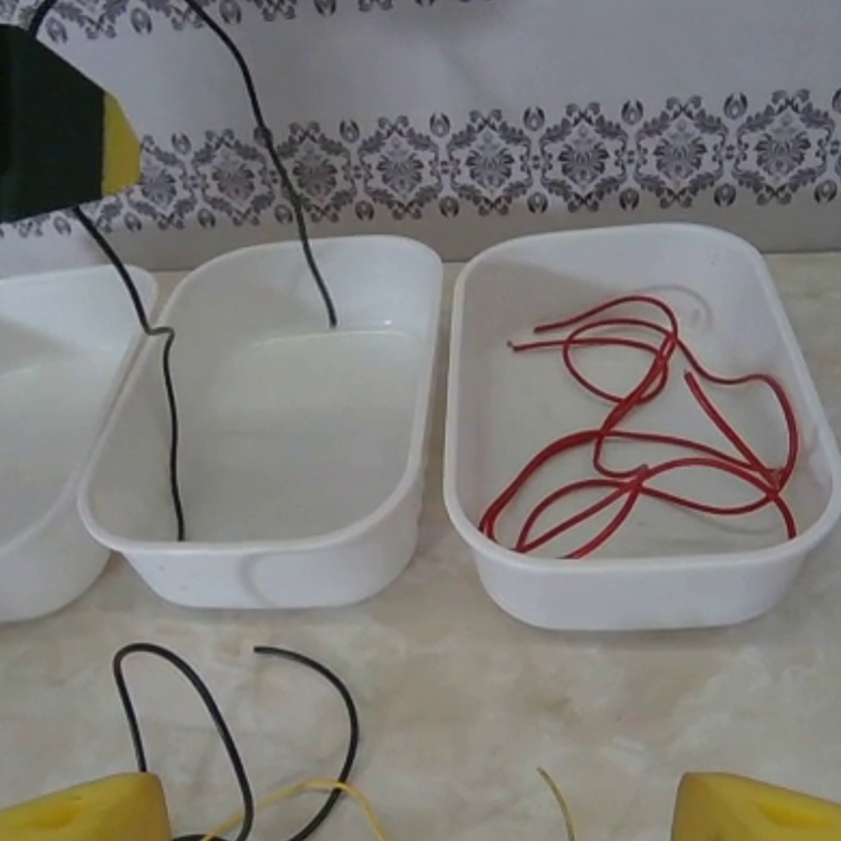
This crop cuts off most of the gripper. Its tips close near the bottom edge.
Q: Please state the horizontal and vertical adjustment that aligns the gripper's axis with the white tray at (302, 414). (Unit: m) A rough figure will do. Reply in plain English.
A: The gripper should go 0.07 metres left and 0.10 metres down.
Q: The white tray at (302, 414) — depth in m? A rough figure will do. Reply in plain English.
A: It's roughly 0.51 metres from the lens.
